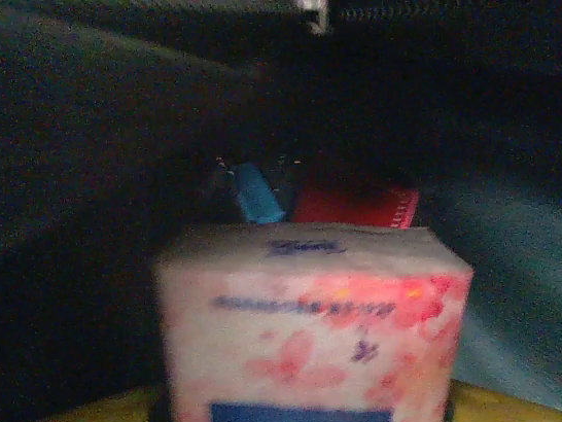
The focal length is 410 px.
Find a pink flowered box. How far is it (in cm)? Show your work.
Location: (311, 329)
Endpoints: (166, 358), (454, 358)
Apparent size = 454 − 166 = 288 px
Actual size ≈ 4.9 cm
Distance from the camera = focal length × actual size / apparent size = 410 × 4.9 / 288 = 7.0 cm
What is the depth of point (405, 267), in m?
0.065
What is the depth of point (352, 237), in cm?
7.9
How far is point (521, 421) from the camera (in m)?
0.070
